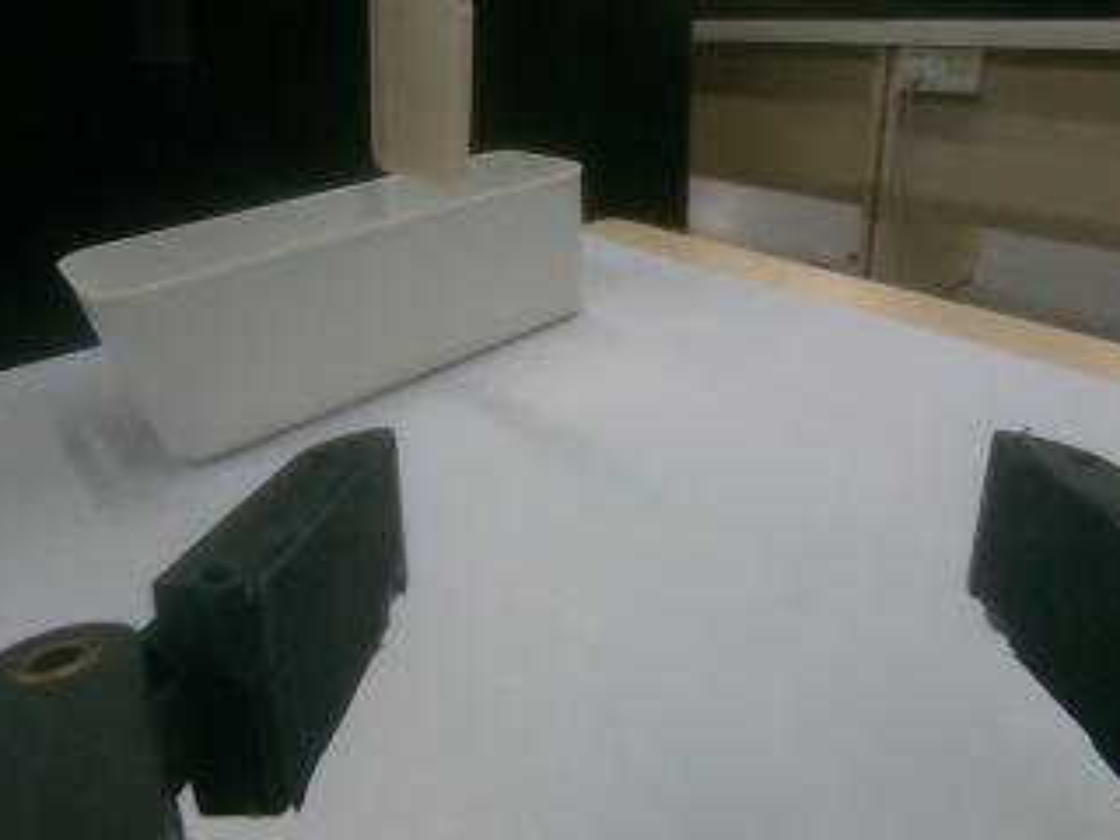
What would the bin measure tip to tip?
a. 55.7 cm
b. 26.0 cm
c. 12.2 cm
Answer:
b
Camera-to-bin range?
a. 18.8 cm
b. 38.3 cm
Answer:
b
